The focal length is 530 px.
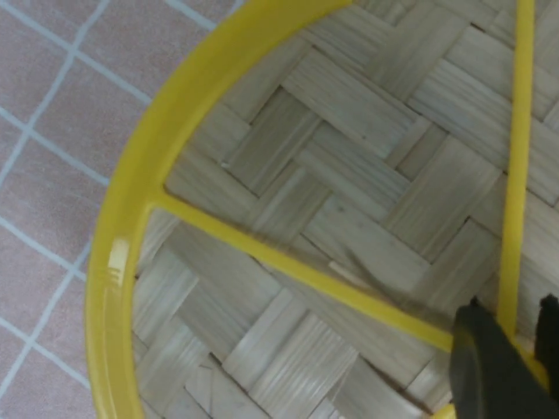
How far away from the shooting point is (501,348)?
9.0 centimetres

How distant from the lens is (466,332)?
0.097 m

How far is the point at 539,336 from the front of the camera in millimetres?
104

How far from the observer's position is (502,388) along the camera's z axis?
80 mm

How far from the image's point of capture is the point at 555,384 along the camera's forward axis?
95mm

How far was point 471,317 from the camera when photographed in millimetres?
101
